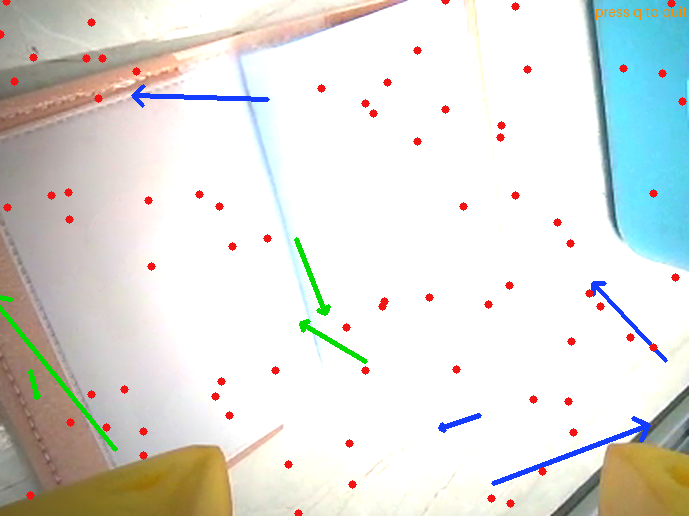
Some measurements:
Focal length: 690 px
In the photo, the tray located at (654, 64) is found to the right of the gripper.
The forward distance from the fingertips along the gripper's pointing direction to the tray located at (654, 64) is 18 cm.
